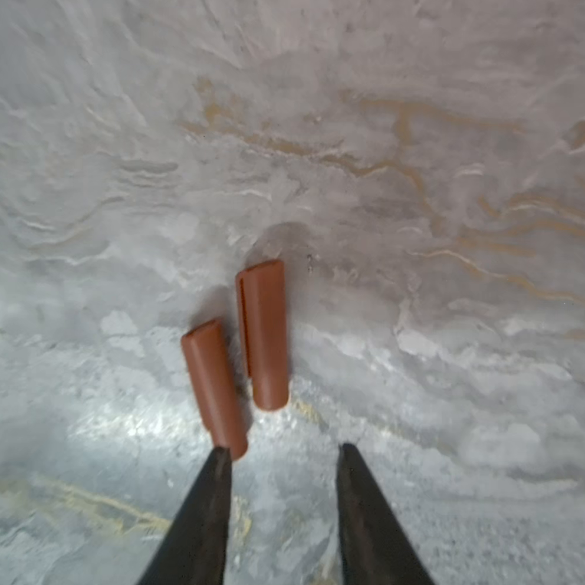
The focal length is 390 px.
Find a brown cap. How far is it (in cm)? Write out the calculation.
Position in the image: (260, 284)
Opposite edges: (259, 264), (266, 410)
Span in pixels = √((266 − 259)² + (410 − 264)²) = 146 px
Real span ≈ 4.2 cm
Distance = focal length × real span / span in pixels = 390 × 4.2 / 146 = 11.2 cm
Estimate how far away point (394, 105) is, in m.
0.104
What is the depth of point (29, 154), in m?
0.116
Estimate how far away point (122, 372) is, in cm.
13.0
